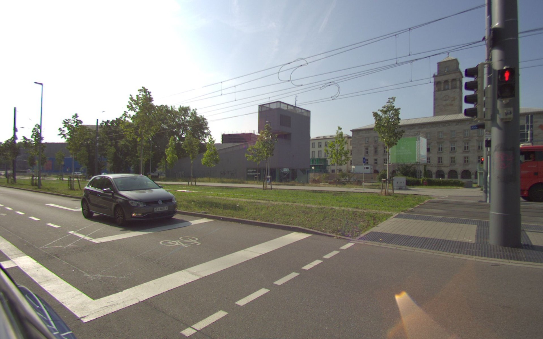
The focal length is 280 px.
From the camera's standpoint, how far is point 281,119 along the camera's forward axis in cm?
4735

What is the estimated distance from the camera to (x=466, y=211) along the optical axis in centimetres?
1014

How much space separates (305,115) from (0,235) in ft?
160

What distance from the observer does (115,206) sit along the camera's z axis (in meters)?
7.99

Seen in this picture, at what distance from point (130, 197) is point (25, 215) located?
5.51m

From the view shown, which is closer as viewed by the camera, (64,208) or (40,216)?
(40,216)

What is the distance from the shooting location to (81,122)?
867 inches

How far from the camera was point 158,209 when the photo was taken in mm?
8003

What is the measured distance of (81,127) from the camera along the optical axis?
71.5 feet

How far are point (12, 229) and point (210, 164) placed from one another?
4259 cm

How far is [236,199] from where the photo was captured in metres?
14.4

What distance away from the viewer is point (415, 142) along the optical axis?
47.5 m

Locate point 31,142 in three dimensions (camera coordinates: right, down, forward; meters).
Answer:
(-22.83, -2.49, 27.33)

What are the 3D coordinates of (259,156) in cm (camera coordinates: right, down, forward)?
(-120, -173, 4180)

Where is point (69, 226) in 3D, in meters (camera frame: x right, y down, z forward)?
(-5.60, 1.60, 7.98)

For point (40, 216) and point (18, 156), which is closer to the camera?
point (40, 216)

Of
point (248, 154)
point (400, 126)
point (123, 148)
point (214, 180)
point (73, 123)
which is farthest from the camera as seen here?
point (123, 148)

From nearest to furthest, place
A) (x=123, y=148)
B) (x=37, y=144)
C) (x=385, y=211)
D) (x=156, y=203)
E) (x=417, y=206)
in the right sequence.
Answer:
(x=156, y=203) < (x=385, y=211) < (x=417, y=206) < (x=37, y=144) < (x=123, y=148)

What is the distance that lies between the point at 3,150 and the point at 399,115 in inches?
1667

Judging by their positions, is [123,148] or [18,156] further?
[123,148]

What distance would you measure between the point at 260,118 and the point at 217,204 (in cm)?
3941

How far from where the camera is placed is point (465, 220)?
7.83 meters

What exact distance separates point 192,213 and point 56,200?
1078cm
